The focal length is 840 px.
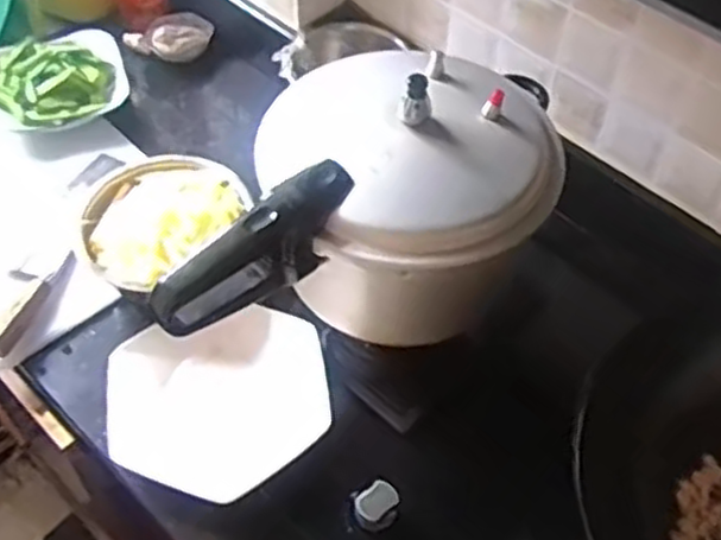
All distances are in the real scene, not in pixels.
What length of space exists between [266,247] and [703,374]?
1.185ft

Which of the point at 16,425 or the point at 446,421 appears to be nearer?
the point at 446,421

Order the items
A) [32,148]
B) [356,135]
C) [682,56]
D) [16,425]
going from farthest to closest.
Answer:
[16,425] → [32,148] → [682,56] → [356,135]

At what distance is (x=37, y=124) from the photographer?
1.07 m

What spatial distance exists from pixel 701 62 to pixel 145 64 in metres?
0.77

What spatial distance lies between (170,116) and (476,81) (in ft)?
2.06

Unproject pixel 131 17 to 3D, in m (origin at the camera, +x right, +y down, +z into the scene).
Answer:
(-0.325, -0.358, 1.198)

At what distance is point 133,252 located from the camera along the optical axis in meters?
0.89

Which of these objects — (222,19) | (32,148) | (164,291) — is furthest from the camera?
(222,19)

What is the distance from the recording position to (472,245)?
2.268ft

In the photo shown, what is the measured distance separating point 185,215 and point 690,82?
20.69 inches

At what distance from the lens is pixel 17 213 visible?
103.4 centimetres

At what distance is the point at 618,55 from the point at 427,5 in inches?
10.86

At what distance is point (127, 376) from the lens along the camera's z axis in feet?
2.74

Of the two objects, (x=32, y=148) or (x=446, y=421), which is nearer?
(x=446, y=421)

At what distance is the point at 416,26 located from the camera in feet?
3.51

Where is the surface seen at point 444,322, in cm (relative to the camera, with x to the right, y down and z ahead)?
(8.0, 4.9, 79.7)

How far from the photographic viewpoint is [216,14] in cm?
117.7

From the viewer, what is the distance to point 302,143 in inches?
28.95

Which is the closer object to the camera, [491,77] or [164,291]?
[164,291]

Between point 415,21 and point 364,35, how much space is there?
67 mm

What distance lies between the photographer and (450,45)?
1.03 metres

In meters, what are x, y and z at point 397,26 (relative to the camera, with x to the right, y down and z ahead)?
(0.048, -0.320, 1.104)
